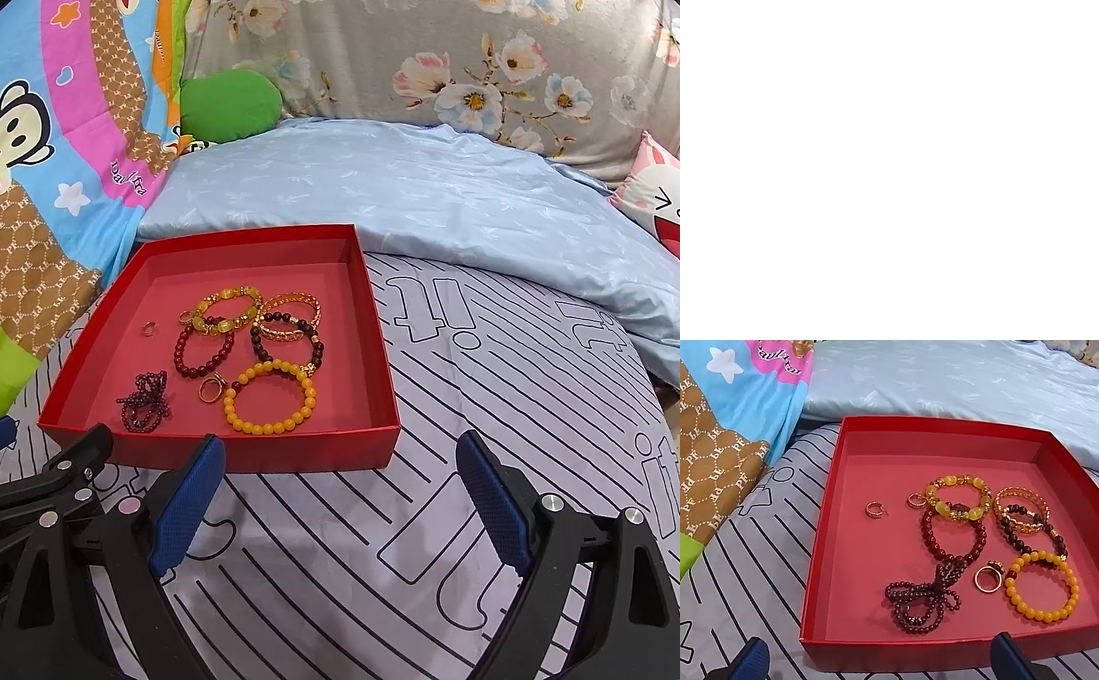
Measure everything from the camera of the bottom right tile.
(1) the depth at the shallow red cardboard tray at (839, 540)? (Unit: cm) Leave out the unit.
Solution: 23.0
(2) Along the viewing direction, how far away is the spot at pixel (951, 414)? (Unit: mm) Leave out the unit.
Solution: 349
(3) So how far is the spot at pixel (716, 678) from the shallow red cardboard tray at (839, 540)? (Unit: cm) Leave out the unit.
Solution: 16.5
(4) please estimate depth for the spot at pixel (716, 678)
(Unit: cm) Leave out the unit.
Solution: 6.8
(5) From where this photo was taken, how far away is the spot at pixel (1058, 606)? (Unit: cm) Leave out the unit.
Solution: 18.6
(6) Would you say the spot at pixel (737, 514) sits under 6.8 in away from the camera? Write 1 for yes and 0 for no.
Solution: 0
